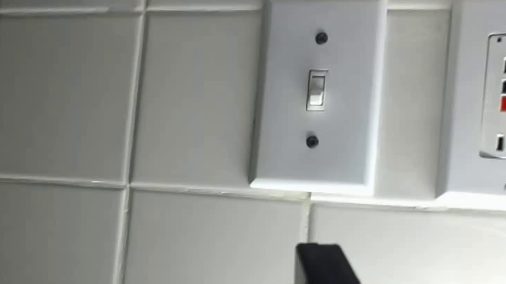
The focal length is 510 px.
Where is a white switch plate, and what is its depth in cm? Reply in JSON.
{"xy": [324, 164], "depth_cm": 28.3}
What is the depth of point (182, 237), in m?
0.303
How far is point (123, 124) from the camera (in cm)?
31.7
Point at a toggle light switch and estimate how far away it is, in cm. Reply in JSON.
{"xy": [318, 74], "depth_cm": 28.9}
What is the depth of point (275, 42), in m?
0.296
